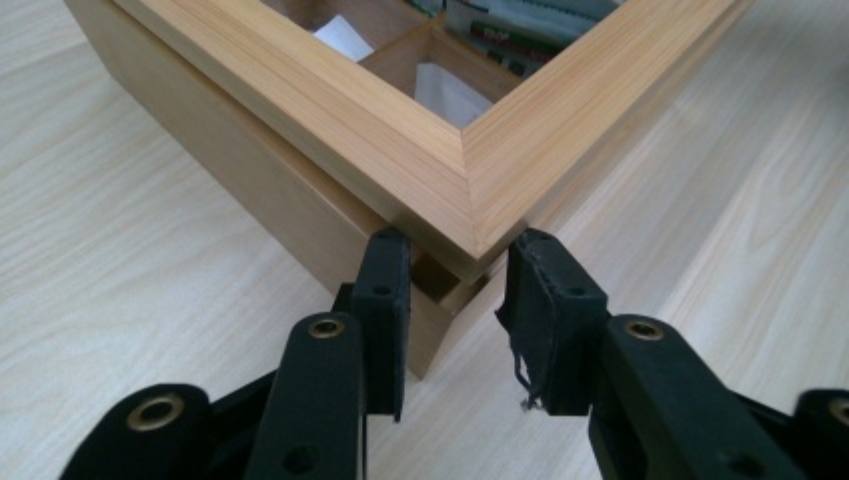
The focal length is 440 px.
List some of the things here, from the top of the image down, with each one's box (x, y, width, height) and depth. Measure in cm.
white paper: [314, 16, 58, 46]; 18.8 cm
white paper: [414, 64, 79, 64]; 17.1 cm

